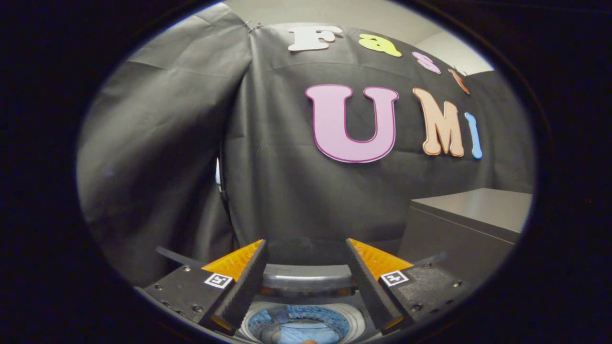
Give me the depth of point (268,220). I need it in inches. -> 18.4 in from the camera.
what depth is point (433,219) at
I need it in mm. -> Somewhere near 203 mm.
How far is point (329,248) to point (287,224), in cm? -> Roughly 17.6 cm.
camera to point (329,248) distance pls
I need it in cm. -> Looks like 49.1 cm.
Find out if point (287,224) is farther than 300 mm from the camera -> Yes.
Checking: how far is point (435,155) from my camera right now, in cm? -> Somewhere near 44.8 cm.
